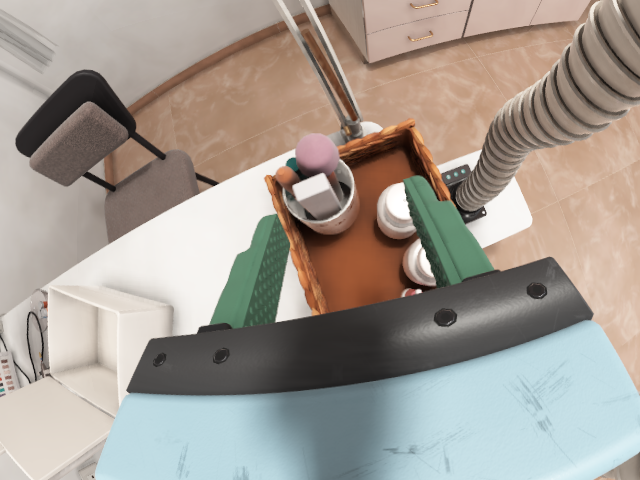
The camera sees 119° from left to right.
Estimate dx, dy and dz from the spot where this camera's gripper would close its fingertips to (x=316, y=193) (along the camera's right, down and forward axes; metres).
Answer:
(-0.015, -0.025, 0.105)

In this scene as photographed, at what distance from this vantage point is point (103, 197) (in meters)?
1.406

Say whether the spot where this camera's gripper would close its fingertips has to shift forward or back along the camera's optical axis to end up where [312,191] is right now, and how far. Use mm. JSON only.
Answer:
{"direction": "forward", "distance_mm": 105}

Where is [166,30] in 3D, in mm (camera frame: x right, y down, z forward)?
(-743, -1014, 1128)

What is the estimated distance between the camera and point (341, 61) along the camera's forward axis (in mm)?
1338

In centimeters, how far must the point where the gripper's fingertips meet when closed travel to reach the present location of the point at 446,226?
6.2

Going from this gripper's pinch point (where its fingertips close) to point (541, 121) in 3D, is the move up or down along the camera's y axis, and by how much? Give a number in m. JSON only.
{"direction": "up", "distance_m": 0.112}

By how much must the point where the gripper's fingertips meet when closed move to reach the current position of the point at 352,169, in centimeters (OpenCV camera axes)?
(3.4, -8.6, 27.6)

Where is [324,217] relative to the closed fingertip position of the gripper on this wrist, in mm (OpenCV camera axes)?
(-7, -12, 193)

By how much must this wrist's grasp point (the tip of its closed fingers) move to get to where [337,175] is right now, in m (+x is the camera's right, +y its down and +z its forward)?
(0.011, -0.071, 0.246)

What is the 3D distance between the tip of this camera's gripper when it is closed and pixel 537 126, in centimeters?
27.4

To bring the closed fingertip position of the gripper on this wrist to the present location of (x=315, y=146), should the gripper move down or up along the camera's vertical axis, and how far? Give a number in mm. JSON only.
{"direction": "up", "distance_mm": 66}

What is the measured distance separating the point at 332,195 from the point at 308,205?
24 mm

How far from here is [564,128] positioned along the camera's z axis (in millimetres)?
226

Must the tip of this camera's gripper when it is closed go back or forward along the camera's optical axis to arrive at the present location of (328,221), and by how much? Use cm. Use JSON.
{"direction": "forward", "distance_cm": 17.6}

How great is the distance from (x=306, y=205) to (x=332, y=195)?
2.5cm

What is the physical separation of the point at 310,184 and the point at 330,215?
0.092 meters

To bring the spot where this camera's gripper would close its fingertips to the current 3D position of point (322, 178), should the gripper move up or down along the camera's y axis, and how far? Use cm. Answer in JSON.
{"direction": "up", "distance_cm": 3.8}

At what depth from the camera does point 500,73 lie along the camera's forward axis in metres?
1.187

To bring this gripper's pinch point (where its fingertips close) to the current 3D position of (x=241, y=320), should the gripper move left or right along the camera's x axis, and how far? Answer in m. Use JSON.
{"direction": "left", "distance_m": 0.037}
